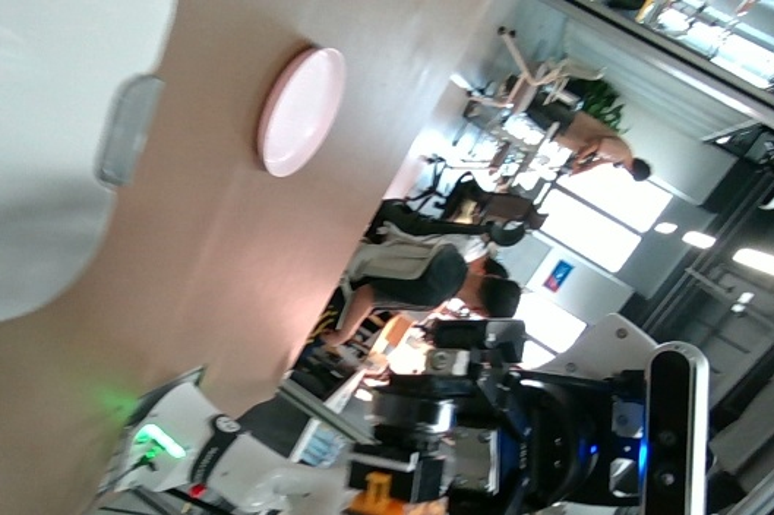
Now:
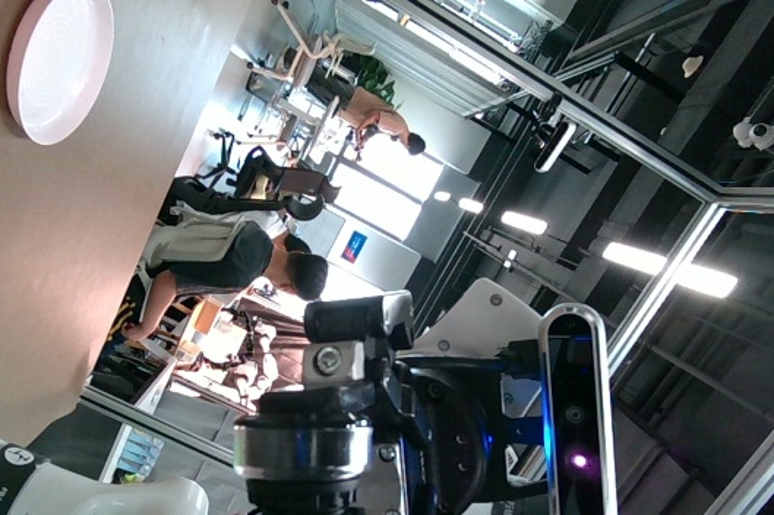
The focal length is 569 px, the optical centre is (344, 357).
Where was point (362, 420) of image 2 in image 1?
[450, 399]
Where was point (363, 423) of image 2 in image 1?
[450, 401]
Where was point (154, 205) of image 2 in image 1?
[361, 225]
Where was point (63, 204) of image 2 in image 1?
[287, 223]
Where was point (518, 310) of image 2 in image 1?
[640, 344]
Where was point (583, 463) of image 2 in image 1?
[671, 480]
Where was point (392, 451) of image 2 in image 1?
[489, 435]
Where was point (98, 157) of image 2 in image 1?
[319, 185]
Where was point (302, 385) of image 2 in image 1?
[420, 374]
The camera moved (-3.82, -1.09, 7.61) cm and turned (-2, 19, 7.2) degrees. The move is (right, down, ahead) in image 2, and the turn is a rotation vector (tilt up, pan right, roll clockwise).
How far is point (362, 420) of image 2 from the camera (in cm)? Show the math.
In image 1: (450, 399)
Lens distortion: small
Corrected for the turn = (450, 399) rotated by (2, -19, -7.2) degrees = (263, 377)
Parallax in x = 263 - 362 = -99 px
Pixels from centre = 263 - 344 = -81 px
Depth = (focal length × move right - pixels from centre × move ahead) / parallax = (569 × (-3.82) - (-81) × 7.61) / (-99) = (-2173.58 - (-616.41)) / (-99) = -1557.17 / (-99) = 15.7 cm
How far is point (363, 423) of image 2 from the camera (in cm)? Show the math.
In image 1: (450, 401)
Lens distortion: small
Corrected for the turn = (450, 401) rotated by (2, -19, -7.2) degrees = (263, 379)
Parallax in x = 263 - 363 = -100 px
Pixels from centre = 263 - 344 = -81 px
Depth = (focal length × move right - pixels from centre × move ahead) / parallax = (569 × (-3.82) - (-81) × 7.61) / (-100) = (-2173.58 - (-616.41)) / (-100) = -1557.17 / (-100) = 15.6 cm
